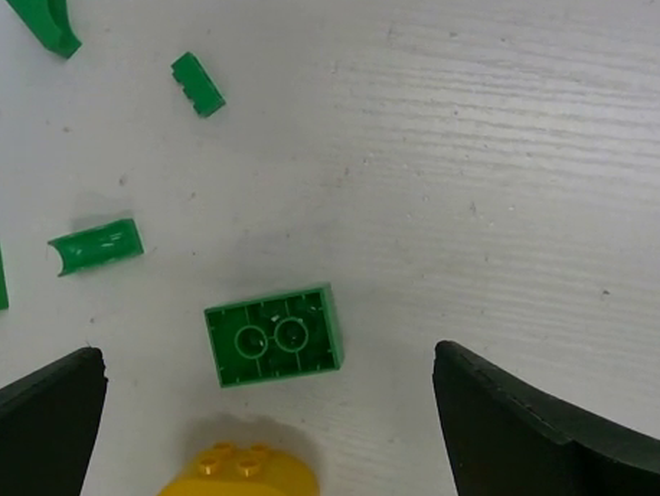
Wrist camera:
Of the spot at pixel [71, 110] and the spot at pixel [72, 395], which one is farther from the camera?
the spot at pixel [71, 110]
Do you think the spot at pixel [513, 454] or the spot at pixel [510, 231] is closer to the camera?
the spot at pixel [513, 454]
Need depth of the spot at pixel [176, 351] from the camera.
24.3cm
Guess how far the spot at pixel [418, 303] is from the lens.
22.8cm
